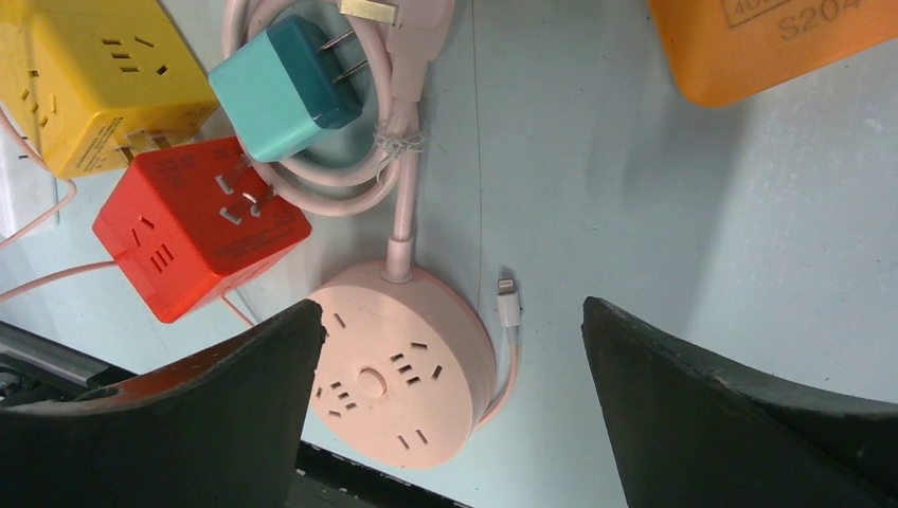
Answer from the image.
In the camera image, which one lacks the other on its left side: the white power strip located at (x=29, y=196) or the teal adapter located at (x=288, y=101)?
The white power strip
After a quarter turn clockwise, is the teal adapter located at (x=288, y=101) above or below the white power strip located at (x=29, y=196)?
Below
Is the sign of range_to(the white power strip located at (x=29, y=196)) minus range_to(the teal adapter located at (x=288, y=101)) negative or positive?
Positive
